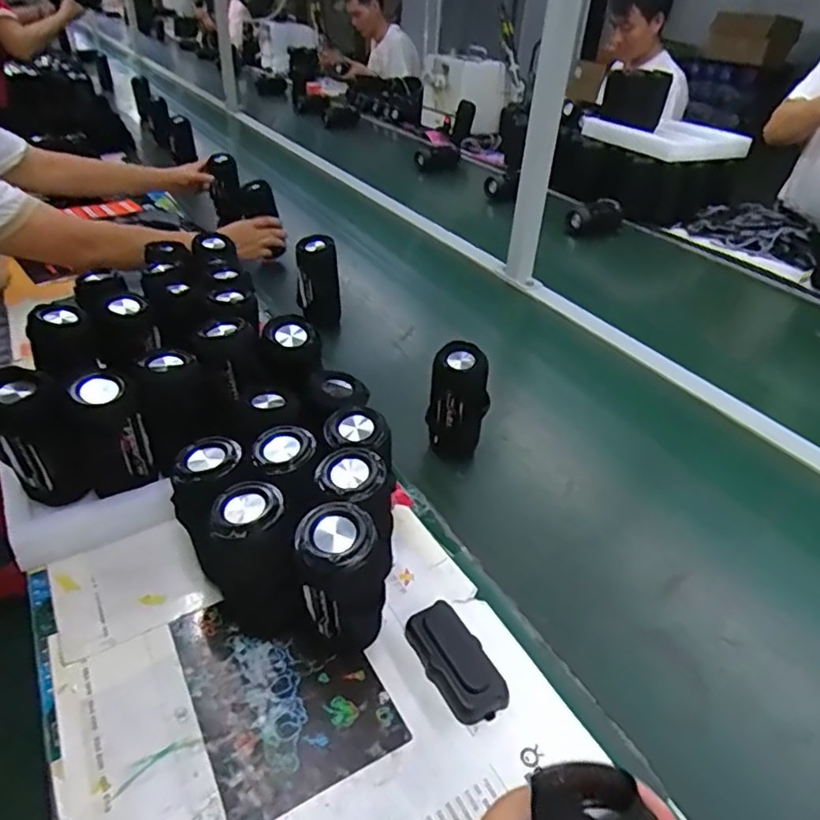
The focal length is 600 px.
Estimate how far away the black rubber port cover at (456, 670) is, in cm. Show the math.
Edges: (420, 610), (491, 720)
Actual size ≈ 11.4 cm
Size in pixels = √((491 - 420)² + (720 - 610)²) = 131 px
Distance from the camera = focal length × actual size / size in pixels = 600 × 11.4 / 131 = 52.2 cm
